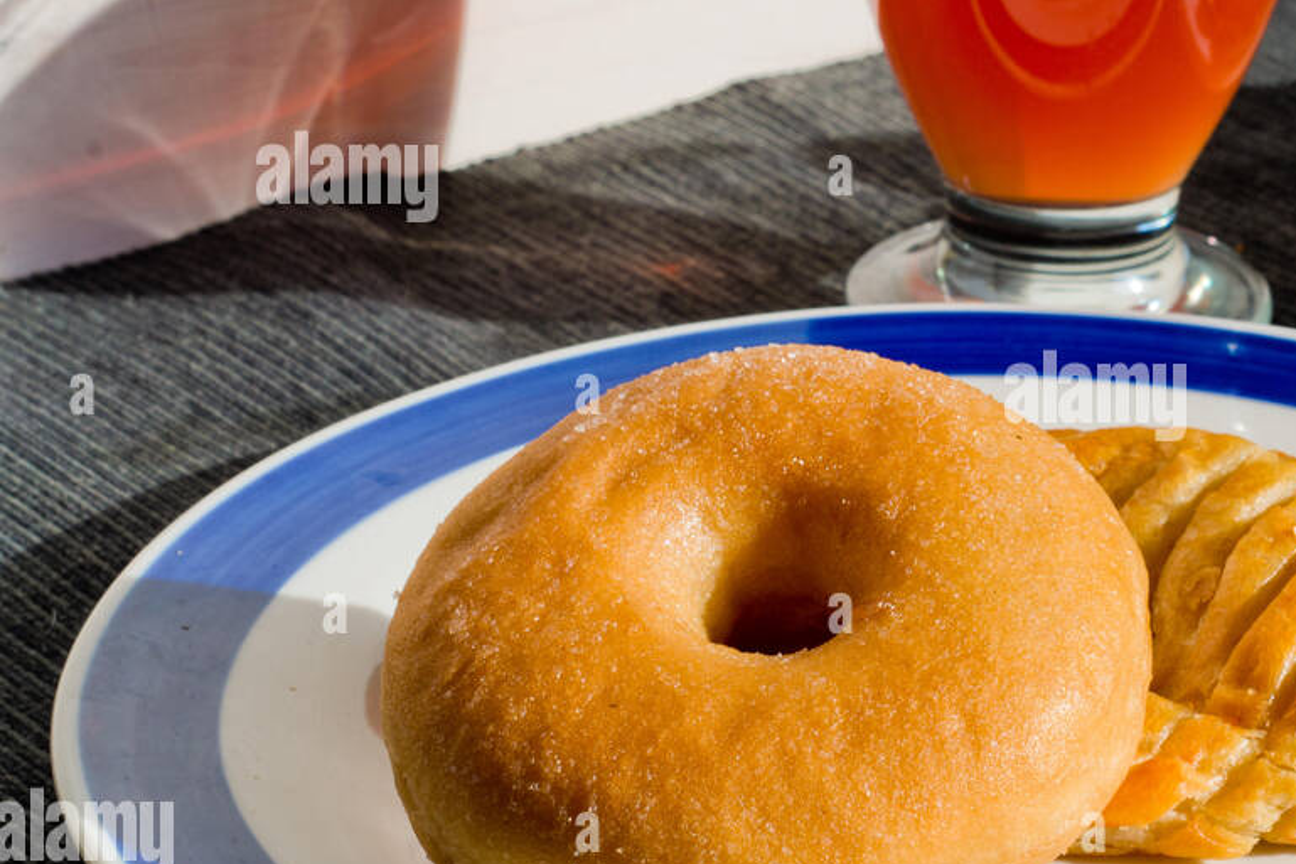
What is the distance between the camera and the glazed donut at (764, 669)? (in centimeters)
37.5 cm.
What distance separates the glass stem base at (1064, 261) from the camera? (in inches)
21.3 in.
